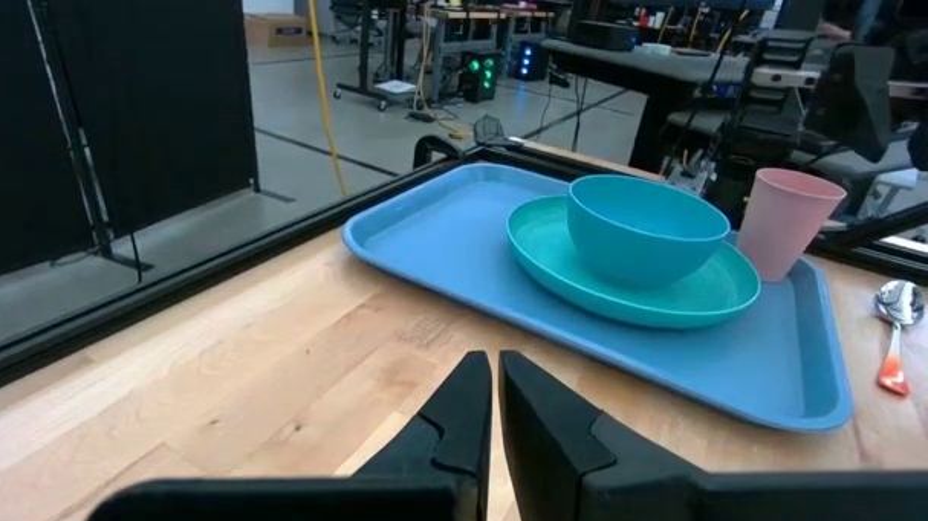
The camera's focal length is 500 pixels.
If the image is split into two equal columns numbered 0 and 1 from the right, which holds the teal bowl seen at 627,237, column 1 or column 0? column 0
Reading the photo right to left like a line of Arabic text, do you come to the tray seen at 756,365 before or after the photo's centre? before
